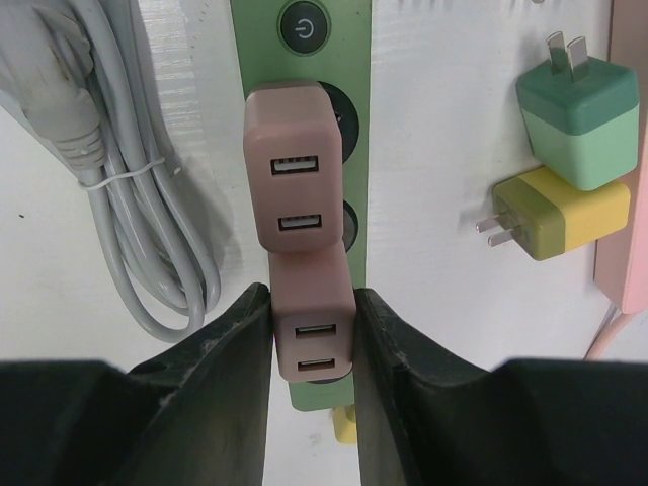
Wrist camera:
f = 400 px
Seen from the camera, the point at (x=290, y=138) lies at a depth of 10.0 cm.
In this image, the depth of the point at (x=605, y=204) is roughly 17.3 cm.
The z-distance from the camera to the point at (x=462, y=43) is 16.5 cm.
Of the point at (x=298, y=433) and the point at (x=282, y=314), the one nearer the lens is the point at (x=282, y=314).
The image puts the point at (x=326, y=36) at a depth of 13.1 cm.
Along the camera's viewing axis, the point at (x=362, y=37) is 13.3 cm out.
